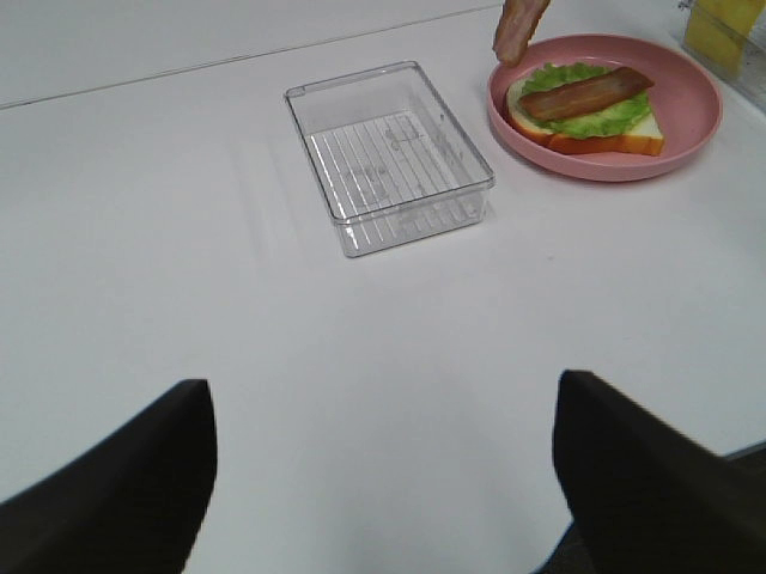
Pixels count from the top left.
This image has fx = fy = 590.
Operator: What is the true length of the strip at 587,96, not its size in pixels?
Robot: 12.3 centimetres end to end.
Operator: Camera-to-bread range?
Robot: Close to 52.4 centimetres.
